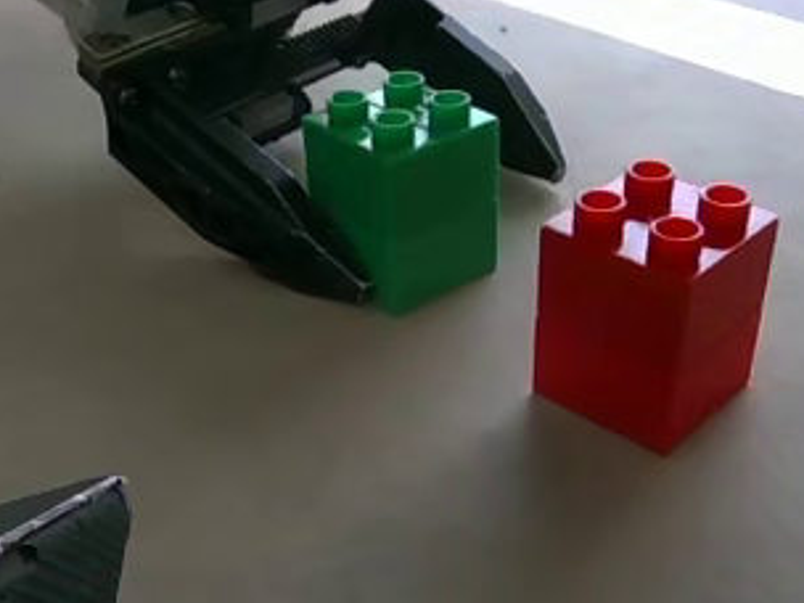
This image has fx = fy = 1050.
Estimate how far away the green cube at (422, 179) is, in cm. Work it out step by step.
Physical size ≈ 3.9 cm
Opposite edges: (336, 218), (498, 146)
Apparent size = √((498 - 336)² + (218 - 146)²) = 177 px
Depth = focal length × physical size / apparent size = 1050 × 3.9 / 177 = 23.1 cm
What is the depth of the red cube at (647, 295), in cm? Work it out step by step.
Physical size ≈ 4.9 cm
Opposite edges: (623, 433), (671, 167)
Apparent size = √((671 - 623)² + (433 - 167)²) = 270 px
Depth = focal length × physical size / apparent size = 1050 × 4.9 / 270 = 19.1 cm
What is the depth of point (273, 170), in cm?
23.6
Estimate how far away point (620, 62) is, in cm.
33.8
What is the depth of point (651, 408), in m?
0.188
